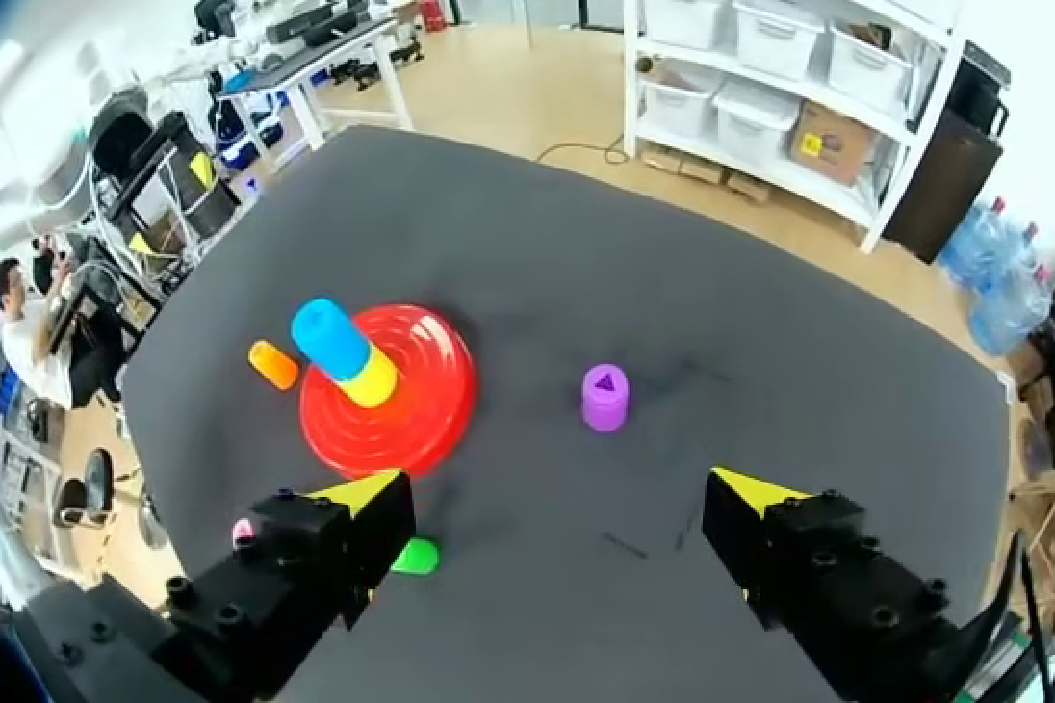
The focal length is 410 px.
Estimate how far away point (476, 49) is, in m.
2.748
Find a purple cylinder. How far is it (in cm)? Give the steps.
Position in the image: (607, 397)
Edges: (582, 398), (630, 398)
Apparent size = 630 − 582 = 48 px
Real size ≈ 3.3 cm
Distance from the camera = focal length × real size ÷ apparent size = 410 × 3.3 ÷ 48 = 28.2 cm
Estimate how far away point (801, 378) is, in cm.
32.5
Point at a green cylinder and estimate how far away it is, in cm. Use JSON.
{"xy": [414, 557], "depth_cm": 23.8}
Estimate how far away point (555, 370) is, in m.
0.347
